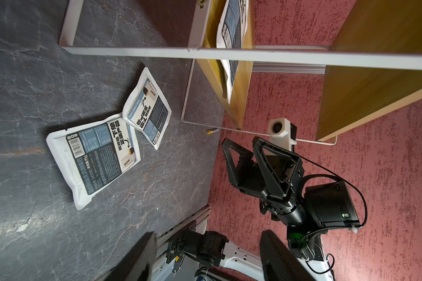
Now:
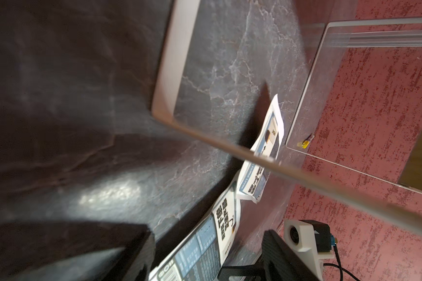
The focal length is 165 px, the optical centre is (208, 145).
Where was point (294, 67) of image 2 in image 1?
[168, 63]
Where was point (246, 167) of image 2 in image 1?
[131, 104]
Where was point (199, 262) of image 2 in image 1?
[99, 151]
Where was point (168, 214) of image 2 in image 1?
[73, 108]
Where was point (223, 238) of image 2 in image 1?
[119, 149]
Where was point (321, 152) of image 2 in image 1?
hidden
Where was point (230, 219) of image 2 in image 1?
[125, 139]
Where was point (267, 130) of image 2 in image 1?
[145, 88]
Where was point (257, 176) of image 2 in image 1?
[143, 116]
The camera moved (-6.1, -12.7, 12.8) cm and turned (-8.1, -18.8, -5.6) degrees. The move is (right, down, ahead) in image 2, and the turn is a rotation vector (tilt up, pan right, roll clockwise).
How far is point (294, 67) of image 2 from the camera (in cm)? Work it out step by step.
Same point in image 1: (168, 63)
Lens distortion: small, but non-square pixels can throw off triangulation
Depth by eye ≈ 21.0 cm
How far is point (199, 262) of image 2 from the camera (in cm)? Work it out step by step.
Same point in image 1: (99, 151)
Lens distortion: small, but non-square pixels can throw off triangulation
Depth by eye ≈ 13.6 cm
